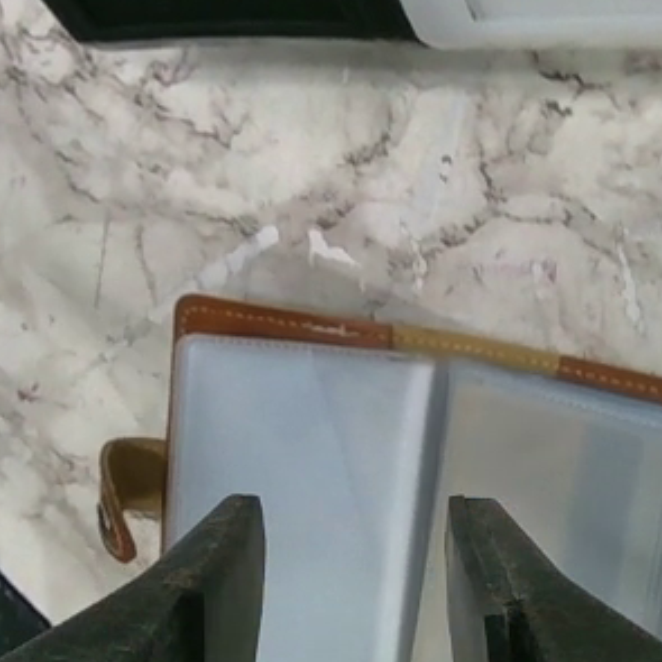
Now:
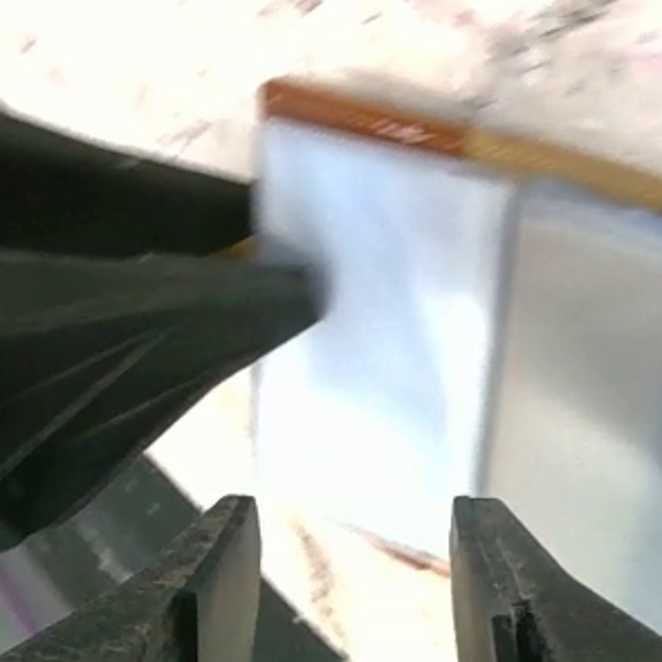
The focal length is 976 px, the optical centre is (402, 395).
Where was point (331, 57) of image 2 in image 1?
[260, 272]
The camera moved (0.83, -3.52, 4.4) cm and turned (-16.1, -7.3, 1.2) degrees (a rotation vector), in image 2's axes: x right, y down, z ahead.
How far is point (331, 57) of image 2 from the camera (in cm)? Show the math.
Match in image 1: (260, 272)
Lens distortion: small
With the camera's turn undone = (260, 272) rotated by (16.1, 7.3, -1.2) degrees = (374, -20)
Disparity in y = -20 − 57 = -77 px
Pixels from centre = -20 − 395 = -415 px
Depth = (focal length × move down − pixels from centre × move ahead) / disparity = (976 × (-3.52) − (-415) × 4.4) / (-77) = (-3435.52 − (-1826)) / (-77) = -1609.52 / (-77) = 20.9 cm
